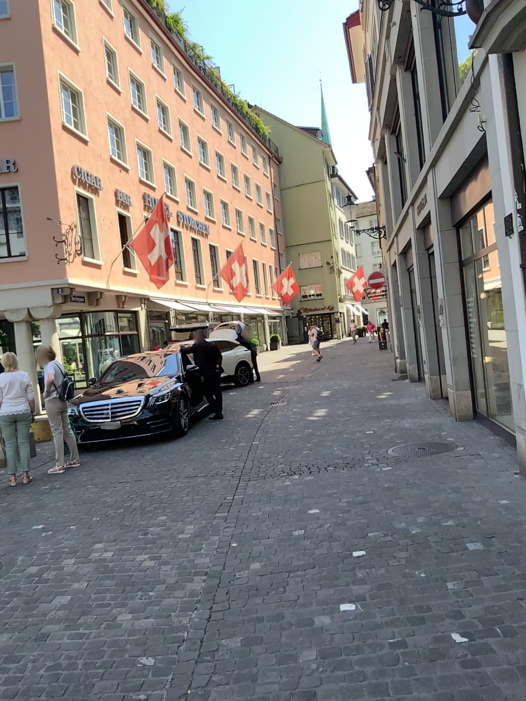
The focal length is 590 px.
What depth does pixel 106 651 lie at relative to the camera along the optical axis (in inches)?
114

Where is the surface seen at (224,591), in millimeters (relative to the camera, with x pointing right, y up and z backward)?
(-233, -1436, -3463)

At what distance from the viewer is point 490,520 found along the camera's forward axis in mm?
4117

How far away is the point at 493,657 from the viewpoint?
2463 millimetres

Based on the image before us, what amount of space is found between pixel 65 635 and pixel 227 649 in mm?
918

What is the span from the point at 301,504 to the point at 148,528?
128cm

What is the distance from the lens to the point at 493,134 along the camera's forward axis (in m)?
4.53

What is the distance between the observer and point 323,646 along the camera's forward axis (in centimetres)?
272

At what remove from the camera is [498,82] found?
435 centimetres

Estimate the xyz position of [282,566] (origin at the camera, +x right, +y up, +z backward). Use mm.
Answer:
(115, -1388, -3725)

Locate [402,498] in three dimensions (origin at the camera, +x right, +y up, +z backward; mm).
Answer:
(1138, -1231, -4812)

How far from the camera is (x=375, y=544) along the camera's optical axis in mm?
3910

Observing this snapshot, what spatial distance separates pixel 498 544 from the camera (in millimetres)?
3676

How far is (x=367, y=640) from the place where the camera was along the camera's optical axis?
2.72 meters
